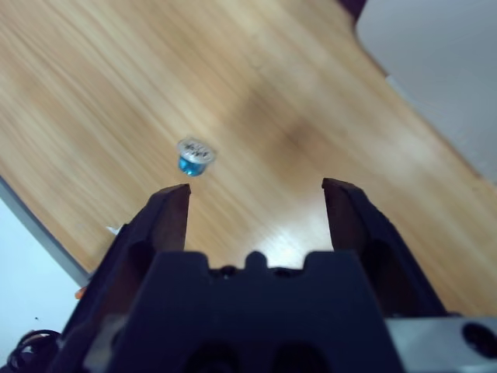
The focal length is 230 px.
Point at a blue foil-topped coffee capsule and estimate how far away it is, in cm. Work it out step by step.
Location: (197, 155)
Edges: (178, 142), (206, 168)
Apparent span = √((206 − 178)² + (168 − 142)²) = 38 px
True span ≈ 3.5 cm
Distance from the camera = focal length × true span ÷ apparent span = 230 × 3.5 ÷ 38 = 21.2 cm
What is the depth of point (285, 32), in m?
0.208
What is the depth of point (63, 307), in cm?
29.6
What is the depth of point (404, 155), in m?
0.208
